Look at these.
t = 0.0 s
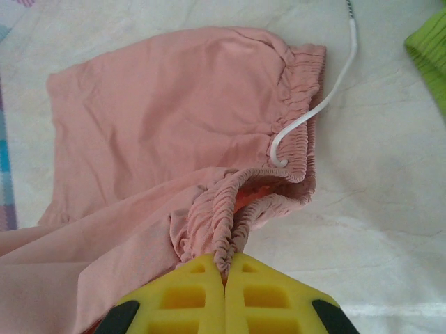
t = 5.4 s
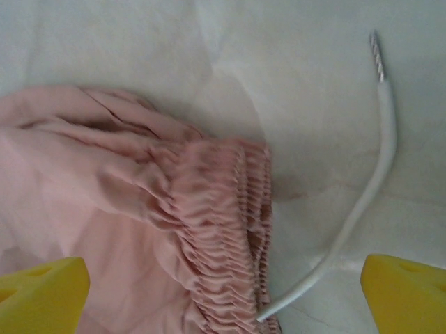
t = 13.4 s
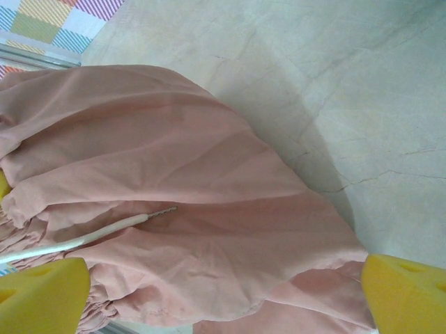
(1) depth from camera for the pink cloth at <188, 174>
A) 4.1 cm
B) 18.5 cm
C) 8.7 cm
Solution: B)
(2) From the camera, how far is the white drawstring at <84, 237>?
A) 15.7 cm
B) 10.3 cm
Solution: A)
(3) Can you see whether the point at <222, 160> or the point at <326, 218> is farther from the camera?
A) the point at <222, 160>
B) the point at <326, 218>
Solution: B)
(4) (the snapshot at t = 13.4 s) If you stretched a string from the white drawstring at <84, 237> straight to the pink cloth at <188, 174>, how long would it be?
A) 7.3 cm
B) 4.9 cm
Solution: A)
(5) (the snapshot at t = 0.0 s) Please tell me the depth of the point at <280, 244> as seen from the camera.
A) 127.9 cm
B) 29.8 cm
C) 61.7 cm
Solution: B)
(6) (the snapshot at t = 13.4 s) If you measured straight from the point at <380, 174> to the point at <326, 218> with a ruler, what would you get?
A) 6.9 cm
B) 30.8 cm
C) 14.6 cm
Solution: A)
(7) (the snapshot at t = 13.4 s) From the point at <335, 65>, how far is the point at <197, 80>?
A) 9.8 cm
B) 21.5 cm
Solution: B)
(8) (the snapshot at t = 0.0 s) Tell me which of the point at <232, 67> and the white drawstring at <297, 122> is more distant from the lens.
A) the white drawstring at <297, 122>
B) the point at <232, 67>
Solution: B)
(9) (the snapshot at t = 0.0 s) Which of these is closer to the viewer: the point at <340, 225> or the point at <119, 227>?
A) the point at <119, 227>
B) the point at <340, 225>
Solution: B)
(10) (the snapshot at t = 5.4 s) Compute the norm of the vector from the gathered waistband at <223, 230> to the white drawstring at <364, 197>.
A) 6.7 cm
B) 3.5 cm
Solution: A)
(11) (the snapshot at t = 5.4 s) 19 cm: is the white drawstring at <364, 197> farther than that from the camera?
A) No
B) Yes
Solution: A)
